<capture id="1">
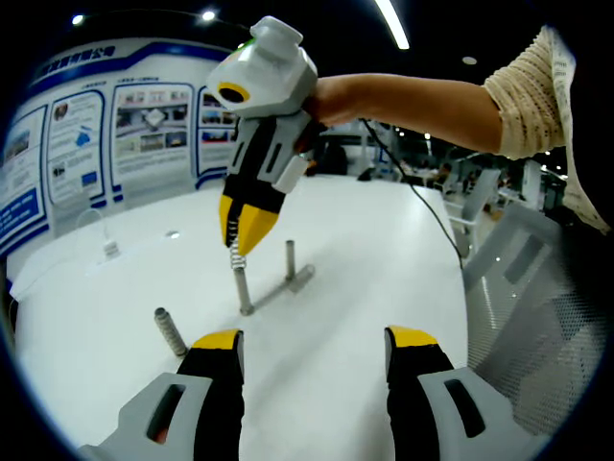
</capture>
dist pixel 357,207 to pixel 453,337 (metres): 0.549
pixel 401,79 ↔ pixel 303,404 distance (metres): 0.313
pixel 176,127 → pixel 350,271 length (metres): 2.246
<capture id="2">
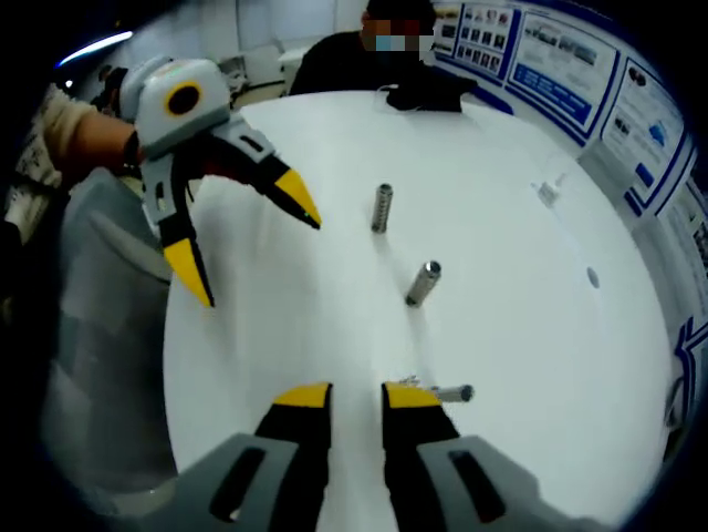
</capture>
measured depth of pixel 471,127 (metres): 0.441
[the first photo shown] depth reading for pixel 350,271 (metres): 0.300
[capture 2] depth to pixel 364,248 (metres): 0.231
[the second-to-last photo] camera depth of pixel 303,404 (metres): 0.116
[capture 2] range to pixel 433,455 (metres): 0.044
